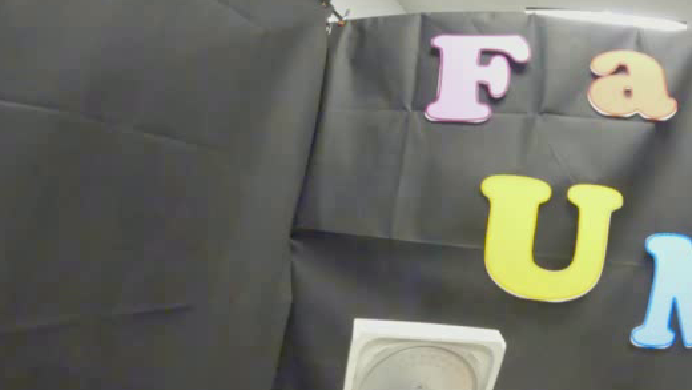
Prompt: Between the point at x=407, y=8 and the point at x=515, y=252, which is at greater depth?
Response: The point at x=407, y=8, it's more distant.

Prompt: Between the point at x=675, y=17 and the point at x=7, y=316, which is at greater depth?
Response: The point at x=675, y=17, it's more distant.

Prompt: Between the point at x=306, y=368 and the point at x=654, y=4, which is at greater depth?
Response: The point at x=654, y=4, it's more distant.

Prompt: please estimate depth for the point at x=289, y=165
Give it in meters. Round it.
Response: The camera is 1.2 m from the point at x=289, y=165.

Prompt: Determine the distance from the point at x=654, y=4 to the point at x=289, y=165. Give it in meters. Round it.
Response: 3.1 m or so.

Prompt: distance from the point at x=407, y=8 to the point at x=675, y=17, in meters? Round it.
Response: The distance is about 2.2 m.

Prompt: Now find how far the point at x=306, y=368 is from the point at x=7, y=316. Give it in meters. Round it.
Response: Close to 0.8 m.

